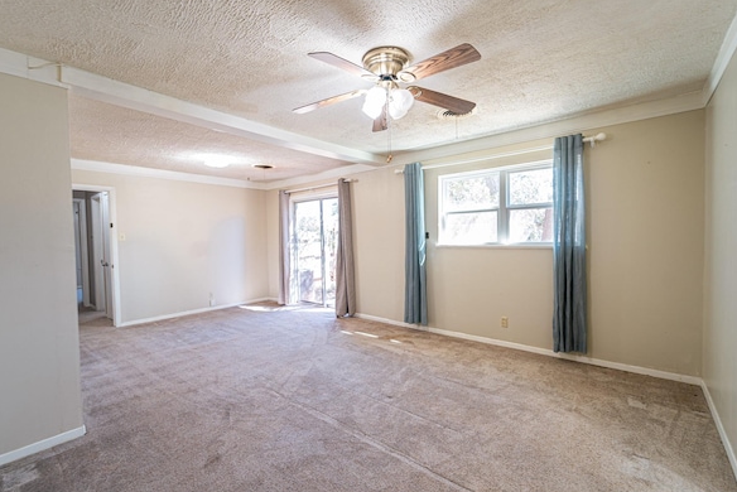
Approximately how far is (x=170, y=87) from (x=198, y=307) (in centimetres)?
444

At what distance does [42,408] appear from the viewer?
7.23 feet

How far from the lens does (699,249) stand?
283cm

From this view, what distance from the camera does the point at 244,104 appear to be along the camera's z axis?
9.58 ft

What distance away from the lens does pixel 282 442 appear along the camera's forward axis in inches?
87.4

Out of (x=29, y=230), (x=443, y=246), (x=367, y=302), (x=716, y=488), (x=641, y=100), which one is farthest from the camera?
(x=367, y=302)

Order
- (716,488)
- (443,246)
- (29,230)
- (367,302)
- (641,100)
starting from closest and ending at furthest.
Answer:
1. (716,488)
2. (29,230)
3. (641,100)
4. (443,246)
5. (367,302)

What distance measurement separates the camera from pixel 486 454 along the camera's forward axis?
6.68 feet

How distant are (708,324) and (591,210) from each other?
1.28m

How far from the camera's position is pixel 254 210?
704 cm

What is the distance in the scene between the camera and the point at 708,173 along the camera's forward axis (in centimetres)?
268

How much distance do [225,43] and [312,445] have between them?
7.93ft

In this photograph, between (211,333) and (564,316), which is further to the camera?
(211,333)

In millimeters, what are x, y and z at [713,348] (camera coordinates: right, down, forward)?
(2450, 730, 2423)

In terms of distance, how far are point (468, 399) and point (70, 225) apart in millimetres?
3019

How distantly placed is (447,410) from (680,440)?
141 centimetres

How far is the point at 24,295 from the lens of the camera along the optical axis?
2.14 metres

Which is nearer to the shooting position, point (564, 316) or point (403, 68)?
point (403, 68)

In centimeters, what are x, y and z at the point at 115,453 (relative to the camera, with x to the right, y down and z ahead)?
(-151, 124, 214)

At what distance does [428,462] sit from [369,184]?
3.94 m

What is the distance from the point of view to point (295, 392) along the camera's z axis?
9.54 ft

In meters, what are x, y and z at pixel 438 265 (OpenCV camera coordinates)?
(0.90, 0.25, 4.49)
